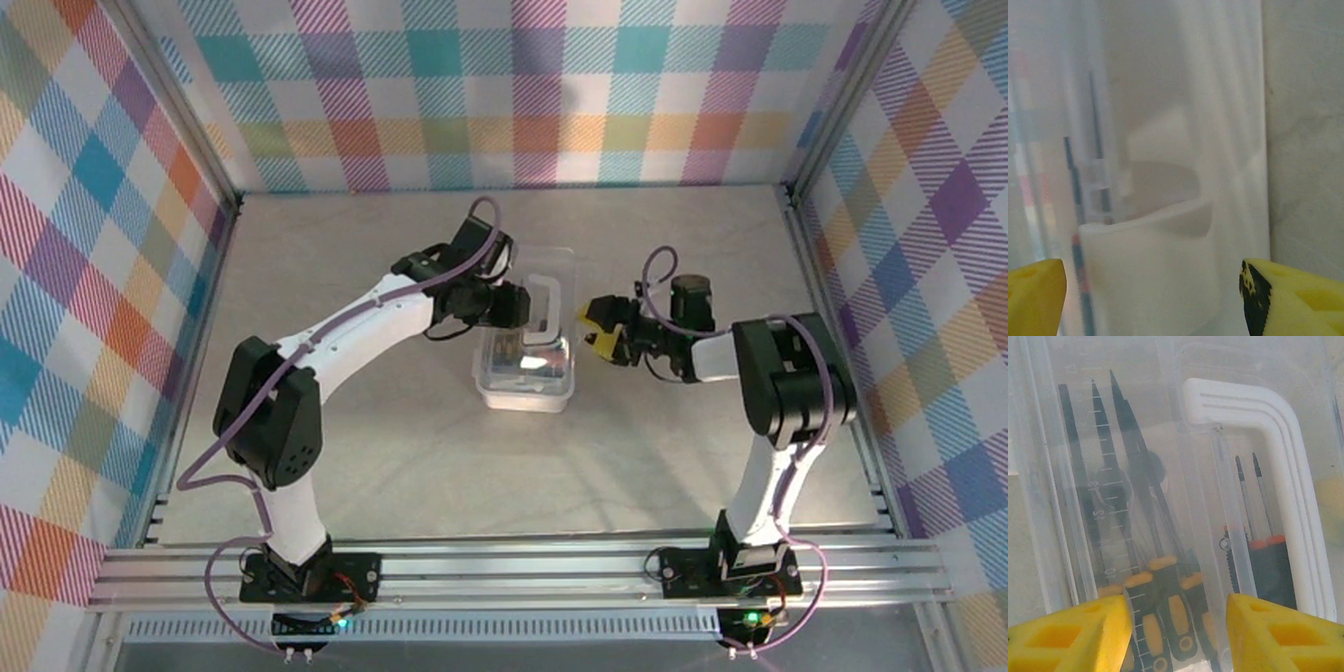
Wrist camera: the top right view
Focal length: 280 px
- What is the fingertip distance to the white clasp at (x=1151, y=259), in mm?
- 5 mm.
